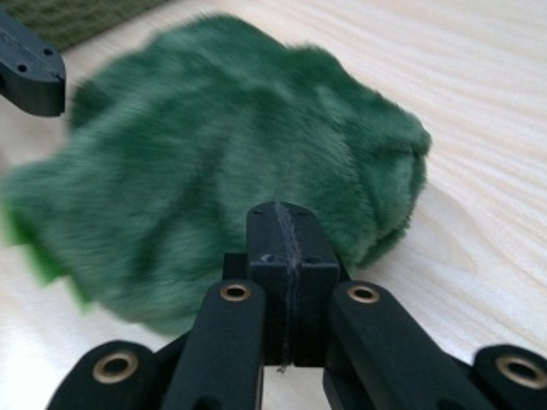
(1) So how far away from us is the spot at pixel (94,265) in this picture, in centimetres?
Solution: ~8.9 cm.
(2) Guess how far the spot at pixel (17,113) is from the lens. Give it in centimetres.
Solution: ~25.7 cm.
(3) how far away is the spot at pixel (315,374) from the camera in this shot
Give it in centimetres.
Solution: ~14.2 cm.
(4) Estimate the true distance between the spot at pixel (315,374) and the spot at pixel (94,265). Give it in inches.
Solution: ~3.7 in.
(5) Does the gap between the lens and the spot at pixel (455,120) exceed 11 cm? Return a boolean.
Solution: True
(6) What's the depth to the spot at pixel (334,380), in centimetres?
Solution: ~7.2 cm.
